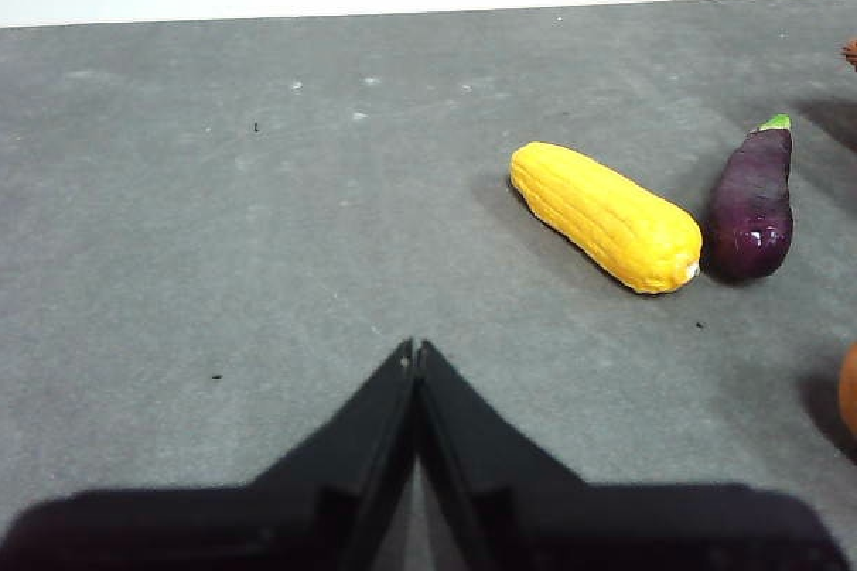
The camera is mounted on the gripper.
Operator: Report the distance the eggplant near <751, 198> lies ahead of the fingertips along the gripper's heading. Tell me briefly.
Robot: 7.7 in from the fingertips.
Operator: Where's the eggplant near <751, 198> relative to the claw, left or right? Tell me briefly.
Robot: Right.
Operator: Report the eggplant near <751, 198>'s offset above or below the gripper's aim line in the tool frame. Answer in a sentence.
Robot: You'd move 1.0 in down.
